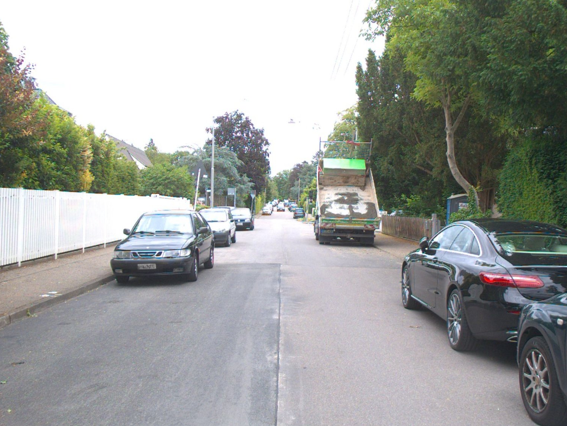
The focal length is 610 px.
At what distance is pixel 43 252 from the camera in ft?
47.8

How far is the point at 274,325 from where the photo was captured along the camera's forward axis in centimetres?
814

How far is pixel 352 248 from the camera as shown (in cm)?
2343

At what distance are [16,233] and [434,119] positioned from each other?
19.7 m

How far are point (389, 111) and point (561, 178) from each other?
46.5 ft

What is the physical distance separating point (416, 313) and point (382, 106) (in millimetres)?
18313

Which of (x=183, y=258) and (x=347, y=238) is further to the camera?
(x=347, y=238)

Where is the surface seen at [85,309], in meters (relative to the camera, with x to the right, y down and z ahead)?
(-3.07, 1.42, 9.55)

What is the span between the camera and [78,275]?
1288 cm

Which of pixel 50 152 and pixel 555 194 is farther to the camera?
pixel 50 152

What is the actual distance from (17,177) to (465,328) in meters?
10.1

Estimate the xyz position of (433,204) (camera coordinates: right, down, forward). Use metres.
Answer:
(6.93, -0.39, 28.03)

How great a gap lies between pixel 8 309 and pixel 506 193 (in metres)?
11.7

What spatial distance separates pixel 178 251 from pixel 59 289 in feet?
7.73

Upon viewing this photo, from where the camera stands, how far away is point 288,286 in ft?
39.5

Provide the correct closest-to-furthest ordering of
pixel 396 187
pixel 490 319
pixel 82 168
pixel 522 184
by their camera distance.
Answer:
pixel 490 319
pixel 522 184
pixel 82 168
pixel 396 187

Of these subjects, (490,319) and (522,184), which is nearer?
(490,319)

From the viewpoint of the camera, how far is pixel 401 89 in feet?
77.5

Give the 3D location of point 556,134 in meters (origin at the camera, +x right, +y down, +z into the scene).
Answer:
(6.75, -1.84, 14.92)

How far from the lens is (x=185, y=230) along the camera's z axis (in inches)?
573

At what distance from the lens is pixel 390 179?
3266cm

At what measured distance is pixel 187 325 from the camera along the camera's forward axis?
8134 millimetres

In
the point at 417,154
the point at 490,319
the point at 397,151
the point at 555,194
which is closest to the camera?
the point at 490,319
